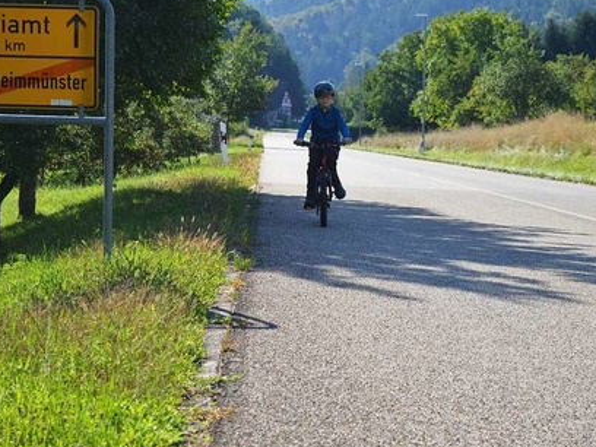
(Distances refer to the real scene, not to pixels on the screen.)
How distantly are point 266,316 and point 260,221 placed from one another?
254 inches

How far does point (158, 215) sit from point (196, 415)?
358 inches

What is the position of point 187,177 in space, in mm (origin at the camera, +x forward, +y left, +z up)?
(22158, 2345, 981)

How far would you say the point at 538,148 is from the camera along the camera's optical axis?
3792cm

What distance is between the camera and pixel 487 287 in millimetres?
7875

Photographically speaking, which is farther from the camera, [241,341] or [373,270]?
[373,270]

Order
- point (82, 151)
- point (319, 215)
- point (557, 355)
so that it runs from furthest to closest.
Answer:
point (82, 151)
point (319, 215)
point (557, 355)

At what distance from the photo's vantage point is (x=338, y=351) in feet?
18.4

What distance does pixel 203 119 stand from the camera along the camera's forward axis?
47196 mm

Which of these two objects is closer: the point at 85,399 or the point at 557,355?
the point at 85,399

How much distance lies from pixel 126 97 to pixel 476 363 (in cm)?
1233

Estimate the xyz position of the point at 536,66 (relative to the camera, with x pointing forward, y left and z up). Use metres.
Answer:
(58.45, -13.63, 8.97)

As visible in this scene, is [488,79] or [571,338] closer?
[571,338]

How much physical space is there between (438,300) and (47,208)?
59.1ft

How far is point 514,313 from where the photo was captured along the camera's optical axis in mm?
6755

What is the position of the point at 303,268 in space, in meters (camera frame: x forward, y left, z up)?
(8.90, -0.04, -0.38)

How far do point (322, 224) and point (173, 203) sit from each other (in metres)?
3.19

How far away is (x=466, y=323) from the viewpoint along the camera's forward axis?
252 inches

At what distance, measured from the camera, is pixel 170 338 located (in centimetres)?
536

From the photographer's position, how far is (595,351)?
18.4 ft

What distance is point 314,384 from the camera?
4861 millimetres

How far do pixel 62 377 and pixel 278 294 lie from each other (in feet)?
10.1

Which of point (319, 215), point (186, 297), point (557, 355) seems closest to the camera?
point (557, 355)
